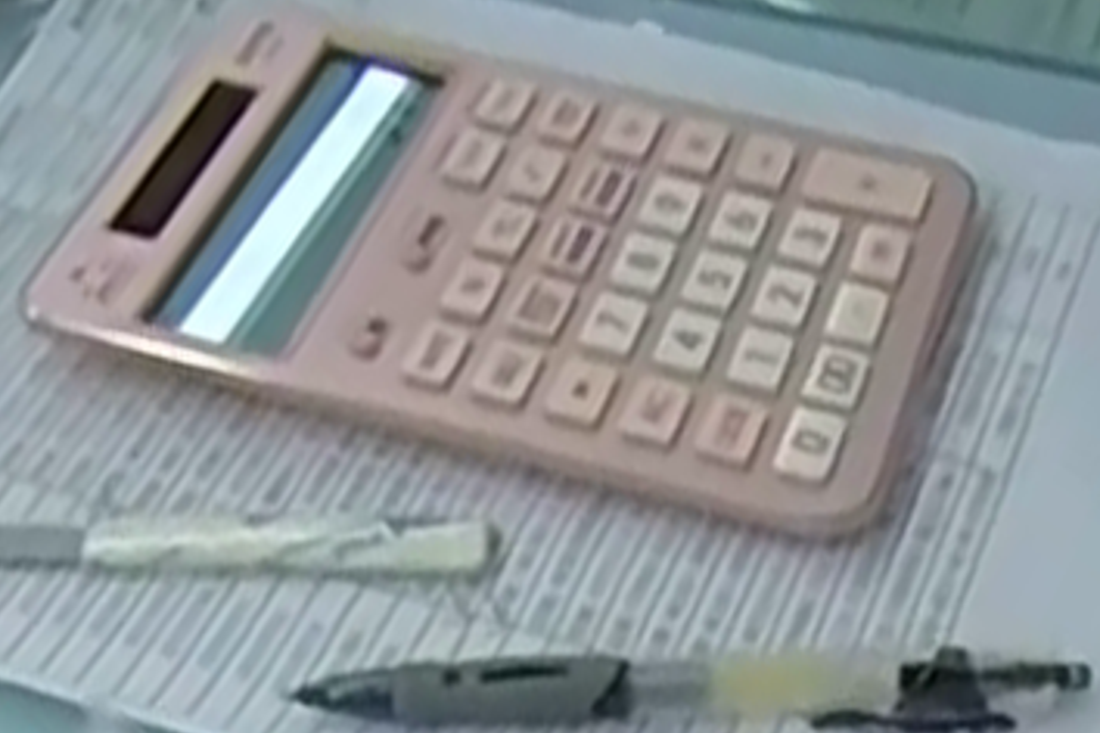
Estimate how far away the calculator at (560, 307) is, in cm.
49.6
